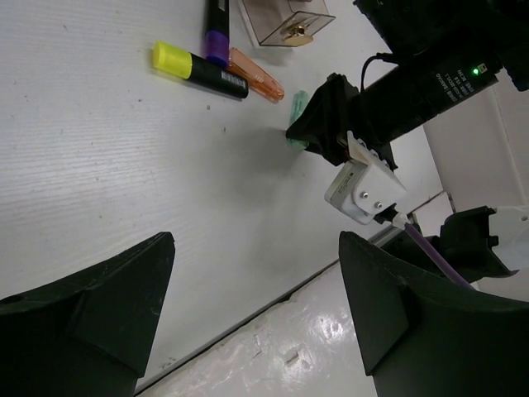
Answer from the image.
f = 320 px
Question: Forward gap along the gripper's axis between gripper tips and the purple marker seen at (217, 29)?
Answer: 27.1 cm.

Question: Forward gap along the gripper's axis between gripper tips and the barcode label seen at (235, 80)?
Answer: 23.5 cm.

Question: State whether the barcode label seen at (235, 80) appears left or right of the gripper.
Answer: Left.

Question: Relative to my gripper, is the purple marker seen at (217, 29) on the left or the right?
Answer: Left.

